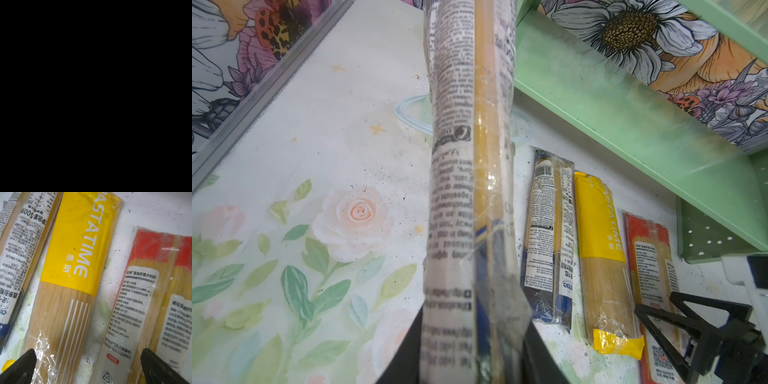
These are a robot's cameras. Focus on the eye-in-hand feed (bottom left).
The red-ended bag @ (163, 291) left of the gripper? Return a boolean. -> False
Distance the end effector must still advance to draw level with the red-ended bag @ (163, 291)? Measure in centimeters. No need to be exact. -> 4 centimeters
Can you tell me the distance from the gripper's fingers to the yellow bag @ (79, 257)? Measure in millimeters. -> 97 millimeters
